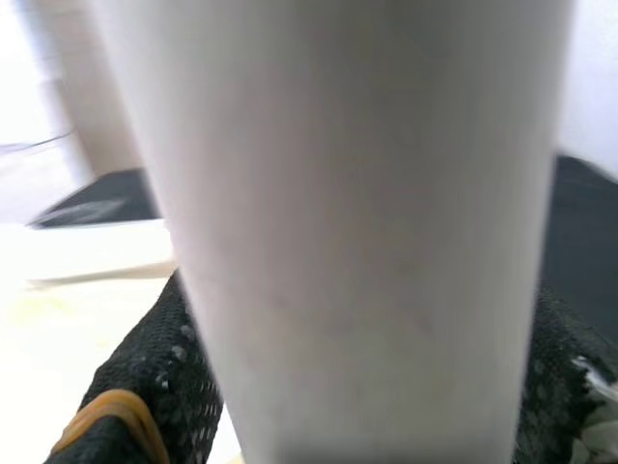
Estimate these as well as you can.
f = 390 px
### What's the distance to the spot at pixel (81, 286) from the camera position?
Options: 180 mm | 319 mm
319 mm

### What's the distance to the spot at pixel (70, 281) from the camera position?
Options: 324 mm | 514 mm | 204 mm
324 mm

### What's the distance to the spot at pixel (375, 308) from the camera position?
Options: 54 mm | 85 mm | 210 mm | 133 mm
54 mm

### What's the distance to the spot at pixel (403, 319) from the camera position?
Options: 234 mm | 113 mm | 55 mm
55 mm

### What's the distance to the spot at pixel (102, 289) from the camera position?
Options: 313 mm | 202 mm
313 mm

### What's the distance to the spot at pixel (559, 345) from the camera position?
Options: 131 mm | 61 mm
61 mm

